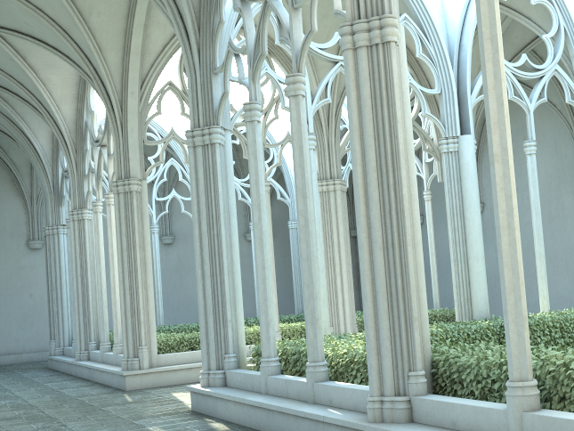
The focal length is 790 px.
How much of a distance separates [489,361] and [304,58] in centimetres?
414

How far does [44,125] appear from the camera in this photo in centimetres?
2252

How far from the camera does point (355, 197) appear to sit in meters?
7.33

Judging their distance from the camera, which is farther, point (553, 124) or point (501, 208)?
point (553, 124)

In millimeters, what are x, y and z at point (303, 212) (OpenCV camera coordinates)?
(193, -34, 8896)

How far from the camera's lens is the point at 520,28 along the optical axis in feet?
61.4

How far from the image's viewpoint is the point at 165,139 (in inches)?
644

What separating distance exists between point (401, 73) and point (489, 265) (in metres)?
18.5

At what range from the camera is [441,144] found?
13.6 m

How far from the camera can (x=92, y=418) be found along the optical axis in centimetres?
1145

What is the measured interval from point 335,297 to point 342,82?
481 cm

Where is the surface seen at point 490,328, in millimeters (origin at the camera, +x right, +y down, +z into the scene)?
(3189, 1760, 12178)

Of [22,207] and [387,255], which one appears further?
[22,207]

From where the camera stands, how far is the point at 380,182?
726cm

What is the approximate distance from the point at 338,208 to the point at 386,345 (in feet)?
34.5

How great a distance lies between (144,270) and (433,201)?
14535mm

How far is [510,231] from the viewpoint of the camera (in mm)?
5850

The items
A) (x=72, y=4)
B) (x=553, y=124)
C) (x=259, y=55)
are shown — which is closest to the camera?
(x=259, y=55)

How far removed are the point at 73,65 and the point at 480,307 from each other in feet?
31.2

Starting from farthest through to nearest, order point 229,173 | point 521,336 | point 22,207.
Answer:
point 22,207 > point 229,173 > point 521,336

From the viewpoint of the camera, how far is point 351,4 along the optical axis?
24.8 ft

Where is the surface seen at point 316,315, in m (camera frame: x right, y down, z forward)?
(0.33, 1.12, 8.76)

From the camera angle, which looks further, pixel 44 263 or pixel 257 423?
pixel 44 263
